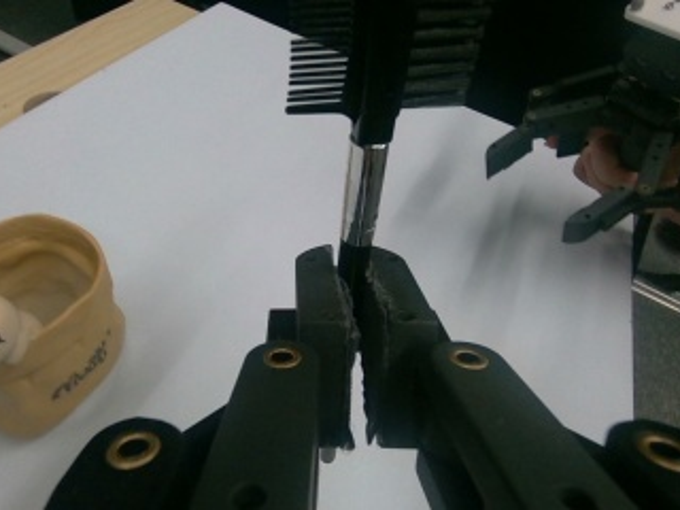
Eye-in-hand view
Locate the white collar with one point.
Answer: No white collar in view.
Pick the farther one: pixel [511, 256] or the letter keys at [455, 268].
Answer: Letter keys not visible.
Point to the comb, then give the depth in centimeters.
Answer: [364, 192], 8.8 cm
